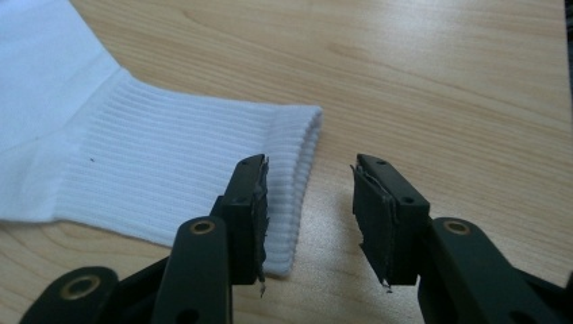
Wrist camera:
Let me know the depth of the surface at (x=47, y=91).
Close to 6.1 in.
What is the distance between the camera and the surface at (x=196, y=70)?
It's about 6.2 in away.
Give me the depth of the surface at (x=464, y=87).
5.7 in or so.
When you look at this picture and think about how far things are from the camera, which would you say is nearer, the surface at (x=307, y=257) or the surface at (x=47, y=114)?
The nearer one is the surface at (x=307, y=257).
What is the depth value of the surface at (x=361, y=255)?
4.5 in or so.
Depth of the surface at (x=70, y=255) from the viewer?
Approximately 4.7 in.
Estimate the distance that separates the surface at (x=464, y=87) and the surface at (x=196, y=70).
That's roughly 5.4 in.
